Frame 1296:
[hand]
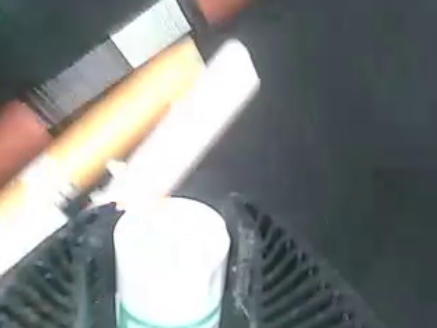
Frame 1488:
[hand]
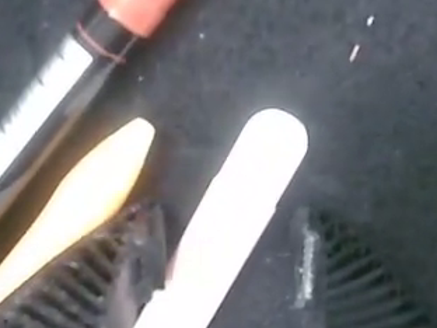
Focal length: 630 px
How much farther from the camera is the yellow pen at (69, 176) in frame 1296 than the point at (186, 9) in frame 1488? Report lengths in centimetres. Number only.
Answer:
13.1
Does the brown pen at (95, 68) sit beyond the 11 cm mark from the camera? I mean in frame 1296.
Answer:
yes
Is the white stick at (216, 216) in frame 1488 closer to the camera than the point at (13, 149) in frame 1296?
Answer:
yes
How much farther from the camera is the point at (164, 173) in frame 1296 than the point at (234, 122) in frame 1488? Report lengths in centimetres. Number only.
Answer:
12.9
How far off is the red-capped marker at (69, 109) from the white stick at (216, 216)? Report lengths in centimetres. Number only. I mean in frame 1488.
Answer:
3.5
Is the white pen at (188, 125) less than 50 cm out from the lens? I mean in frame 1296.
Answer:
yes
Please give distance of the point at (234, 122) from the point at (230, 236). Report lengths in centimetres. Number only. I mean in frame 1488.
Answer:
2.3
